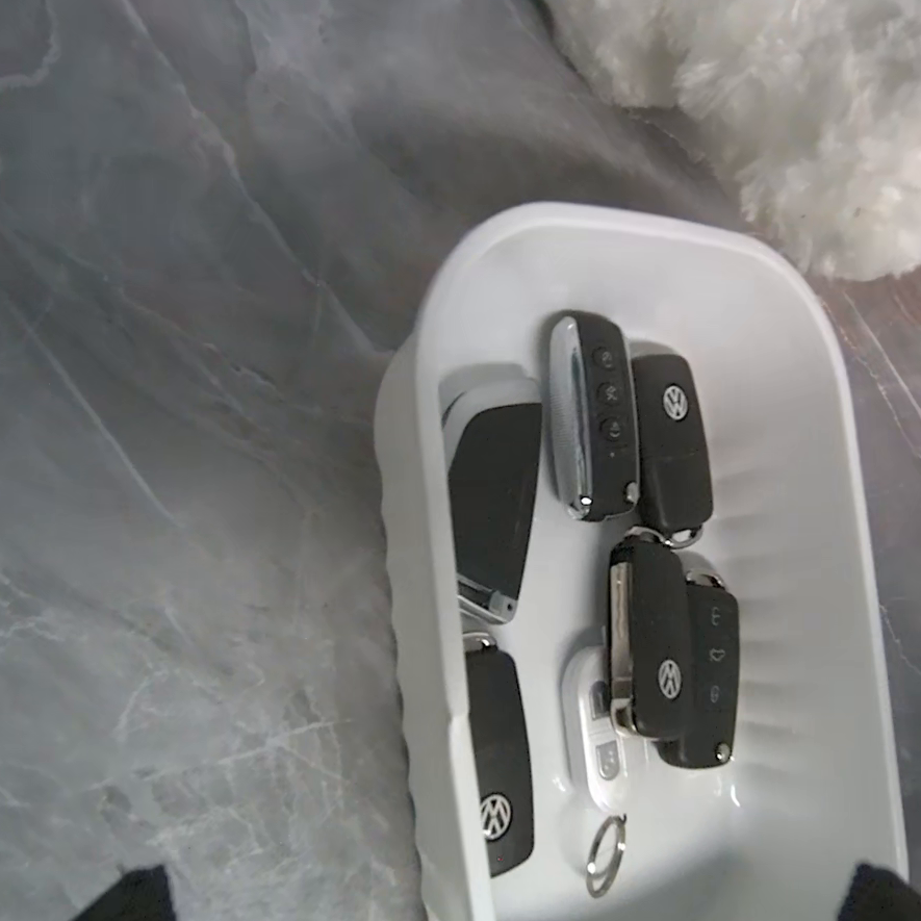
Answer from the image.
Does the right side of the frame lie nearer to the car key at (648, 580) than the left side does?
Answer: yes
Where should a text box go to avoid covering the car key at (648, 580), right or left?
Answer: left
